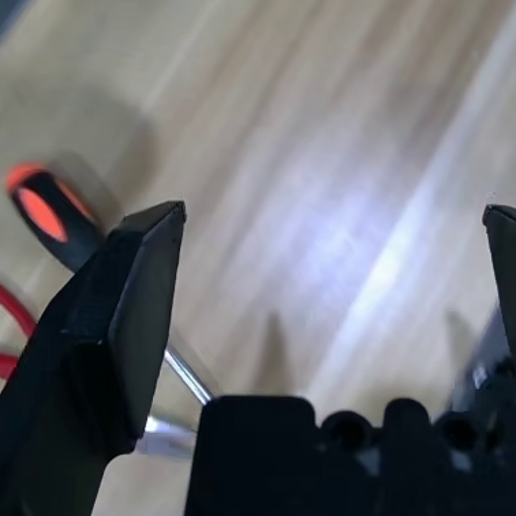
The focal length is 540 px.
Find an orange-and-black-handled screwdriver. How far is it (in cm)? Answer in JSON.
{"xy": [62, 223], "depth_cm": 24.0}
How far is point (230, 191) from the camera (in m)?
0.255
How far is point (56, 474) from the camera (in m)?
0.070
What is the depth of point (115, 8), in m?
0.288
